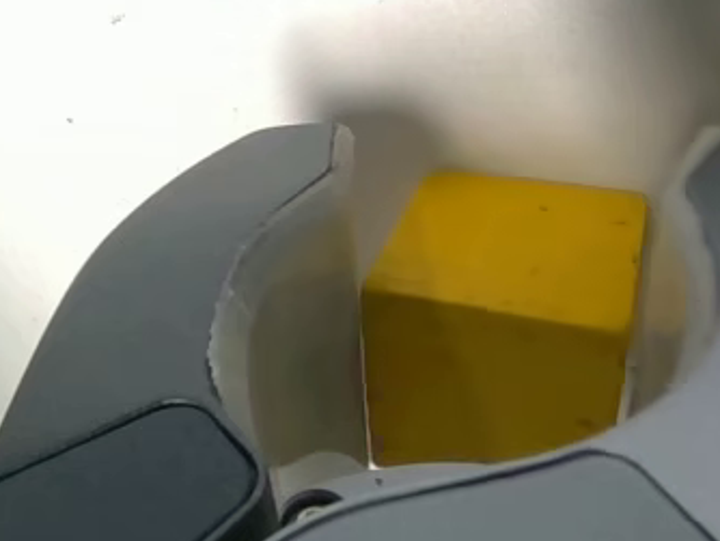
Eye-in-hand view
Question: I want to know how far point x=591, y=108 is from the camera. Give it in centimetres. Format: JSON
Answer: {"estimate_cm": 14.3}

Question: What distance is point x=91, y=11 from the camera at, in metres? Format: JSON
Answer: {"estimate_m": 0.166}

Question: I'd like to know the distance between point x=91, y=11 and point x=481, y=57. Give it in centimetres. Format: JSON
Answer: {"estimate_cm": 8.0}

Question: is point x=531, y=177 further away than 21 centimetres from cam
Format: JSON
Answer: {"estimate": false}

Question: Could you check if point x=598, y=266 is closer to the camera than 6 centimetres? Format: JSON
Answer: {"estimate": false}

